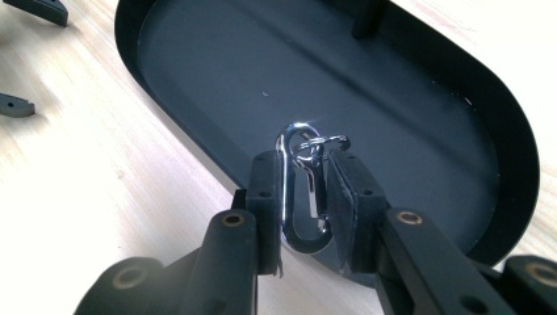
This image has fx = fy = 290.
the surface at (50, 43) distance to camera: 230 millimeters
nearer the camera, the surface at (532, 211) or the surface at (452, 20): The surface at (532, 211)
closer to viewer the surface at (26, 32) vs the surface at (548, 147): The surface at (548, 147)
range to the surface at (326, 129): 195 millimeters
